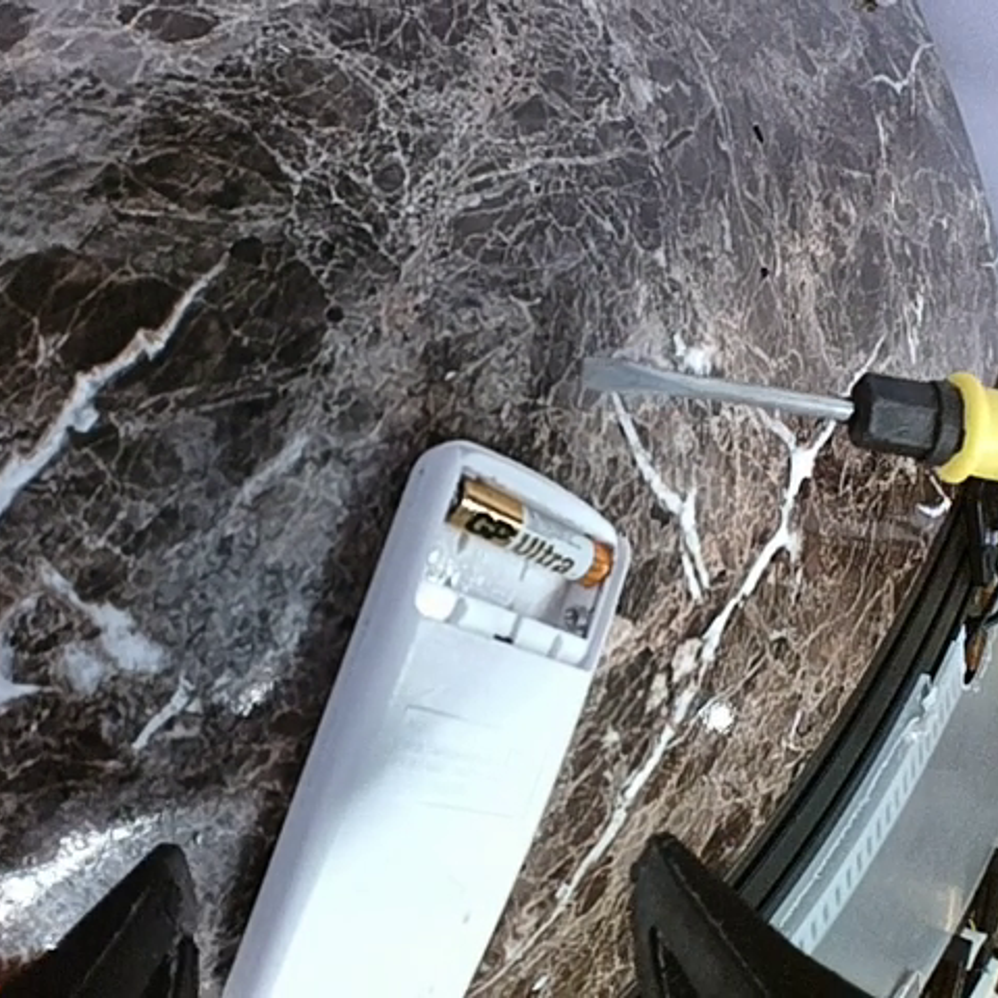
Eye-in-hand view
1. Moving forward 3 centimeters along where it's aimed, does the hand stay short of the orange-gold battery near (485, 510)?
yes
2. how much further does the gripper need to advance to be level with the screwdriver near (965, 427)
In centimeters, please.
2.6 centimeters
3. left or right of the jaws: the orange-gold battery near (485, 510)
right
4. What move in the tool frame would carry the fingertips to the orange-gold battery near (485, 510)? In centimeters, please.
1.4 centimeters right / 3.0 centimeters up / 6.1 centimeters forward
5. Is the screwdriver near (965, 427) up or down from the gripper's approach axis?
up
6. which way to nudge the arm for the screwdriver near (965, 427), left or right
right
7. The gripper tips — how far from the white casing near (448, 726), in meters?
0.038 meters
